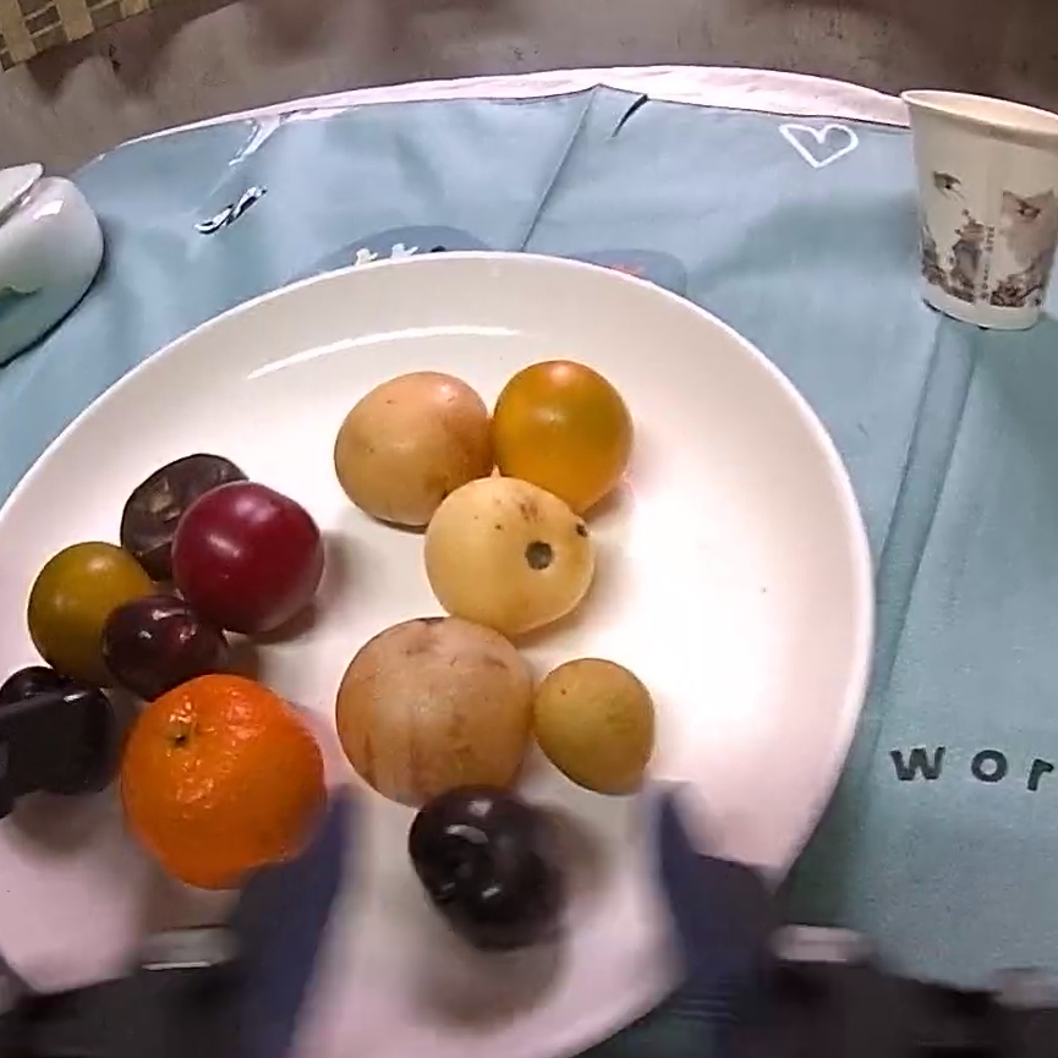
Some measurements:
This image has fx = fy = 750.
Suppose the robot spins its wrist half a turn around the camera's viewing axis. Would the small yellow fruit at 591,711 then appear left or right of the paper cup? Answer: Right
Seen from the reverse side of a transparent slide of this photo, which side of the orange at 218,766 is the paper cup on: left or right? Answer: Left
Which is safer from a crop that removes the top part of the photo, the small yellow fruit at 591,711 or the paper cup? Answer: The small yellow fruit
If a banner gradually covered the image from the bottom up, which of the small yellow fruit at 591,711 or the paper cup would be hidden first? Answer: The small yellow fruit
